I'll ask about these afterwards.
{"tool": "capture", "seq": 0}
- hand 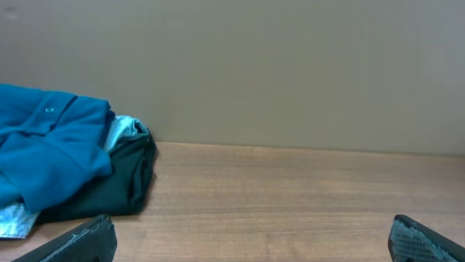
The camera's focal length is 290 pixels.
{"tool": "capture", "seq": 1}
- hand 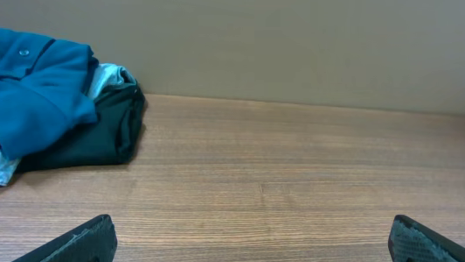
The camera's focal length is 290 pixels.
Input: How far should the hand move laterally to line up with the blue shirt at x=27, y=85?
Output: 301 millimeters left
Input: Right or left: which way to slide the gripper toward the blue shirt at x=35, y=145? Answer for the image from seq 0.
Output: left
